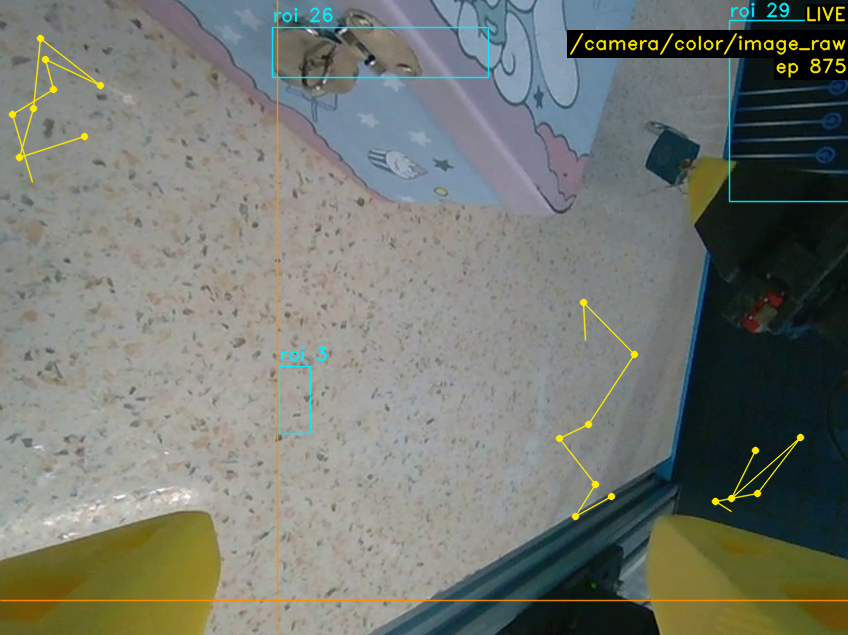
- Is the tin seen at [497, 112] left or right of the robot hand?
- right
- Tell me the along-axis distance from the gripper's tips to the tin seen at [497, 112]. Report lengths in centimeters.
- 8.7 cm
